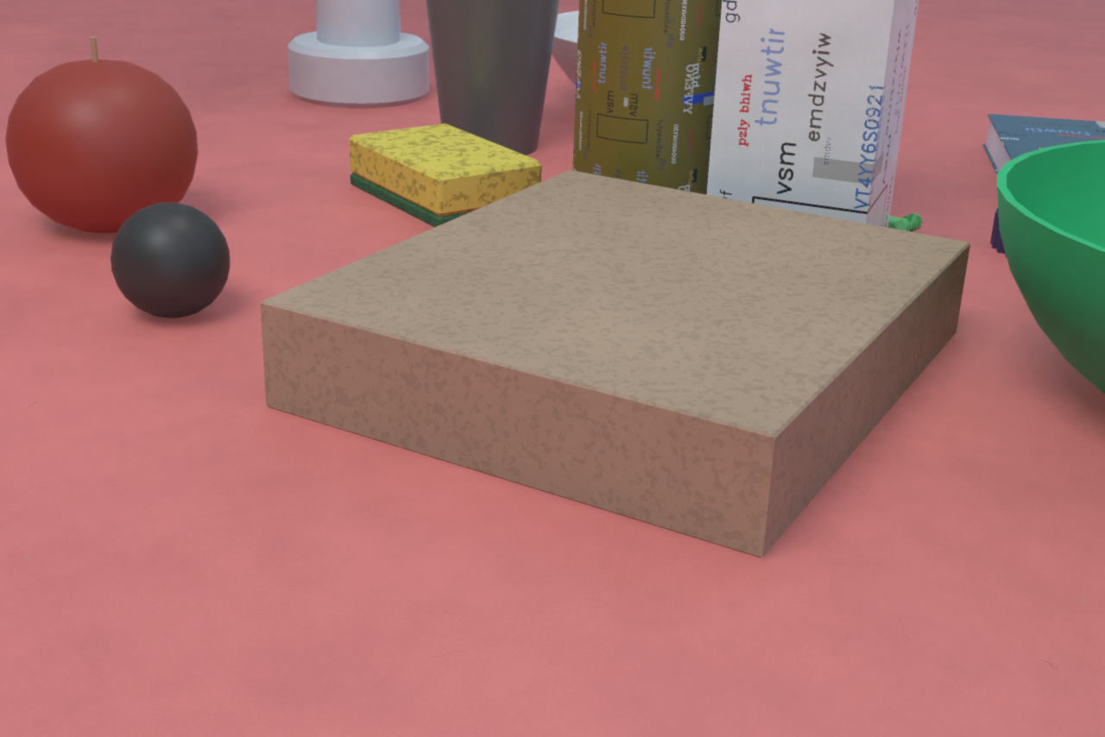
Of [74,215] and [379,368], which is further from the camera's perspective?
[74,215]

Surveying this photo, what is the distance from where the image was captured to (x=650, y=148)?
58.8 centimetres

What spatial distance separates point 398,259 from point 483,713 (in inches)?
8.09

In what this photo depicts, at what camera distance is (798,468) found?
373 millimetres

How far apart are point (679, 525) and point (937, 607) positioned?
0.071m

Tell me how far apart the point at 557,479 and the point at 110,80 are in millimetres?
298

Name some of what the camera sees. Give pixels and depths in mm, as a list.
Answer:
- sponge (438, 171): 618 mm

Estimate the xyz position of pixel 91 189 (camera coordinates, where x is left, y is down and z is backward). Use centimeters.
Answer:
(19.1, -7.4, -56.4)

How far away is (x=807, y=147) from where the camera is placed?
0.546 m

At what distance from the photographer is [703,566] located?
1.179 ft

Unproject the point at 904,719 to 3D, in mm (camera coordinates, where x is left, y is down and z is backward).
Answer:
(-78, 78, -302)

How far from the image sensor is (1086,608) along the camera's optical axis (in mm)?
346

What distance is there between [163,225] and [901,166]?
0.430m

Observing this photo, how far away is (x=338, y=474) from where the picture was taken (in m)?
0.400

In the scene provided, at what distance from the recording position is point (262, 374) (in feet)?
1.524

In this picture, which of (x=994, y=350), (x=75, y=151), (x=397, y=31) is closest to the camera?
(x=994, y=350)

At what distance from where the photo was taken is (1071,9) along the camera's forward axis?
1.351m

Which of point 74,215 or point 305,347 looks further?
point 74,215
